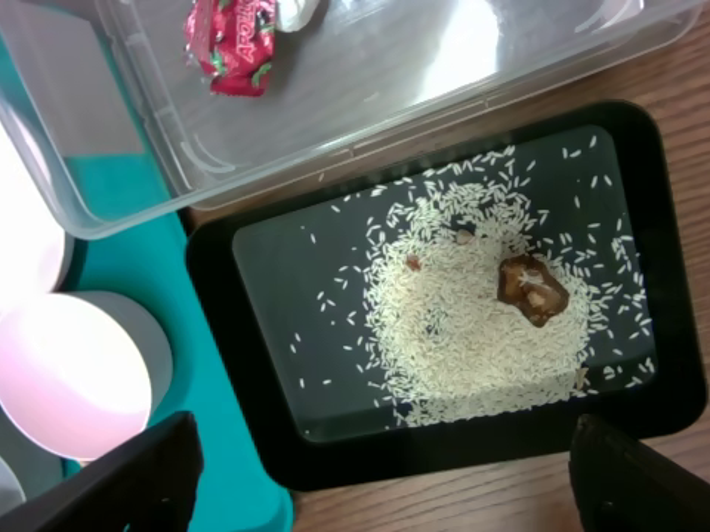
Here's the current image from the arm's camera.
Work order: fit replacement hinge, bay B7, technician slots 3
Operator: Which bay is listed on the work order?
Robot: B7
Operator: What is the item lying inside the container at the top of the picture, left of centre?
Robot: It is a small red wrapped item with white lettering and green details.
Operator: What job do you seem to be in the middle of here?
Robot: Possibly picking or sorting small items
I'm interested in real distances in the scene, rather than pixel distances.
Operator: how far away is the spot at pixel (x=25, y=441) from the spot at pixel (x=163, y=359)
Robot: I get 15.2 centimeters.
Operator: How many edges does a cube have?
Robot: 12 edges
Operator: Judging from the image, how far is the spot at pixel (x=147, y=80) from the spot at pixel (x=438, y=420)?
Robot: Around 29.5 centimeters, point to point.
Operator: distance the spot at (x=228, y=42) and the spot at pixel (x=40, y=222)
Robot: Straight line: 20.9 centimeters.
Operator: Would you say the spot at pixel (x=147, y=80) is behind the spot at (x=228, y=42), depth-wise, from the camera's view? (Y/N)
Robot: Y.
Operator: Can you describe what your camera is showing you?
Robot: A black tray of scattered rice-like grains with a brown lump on it sits on a wood-grain table, beside a clear plastic container, a teal tray and some white round dishes.
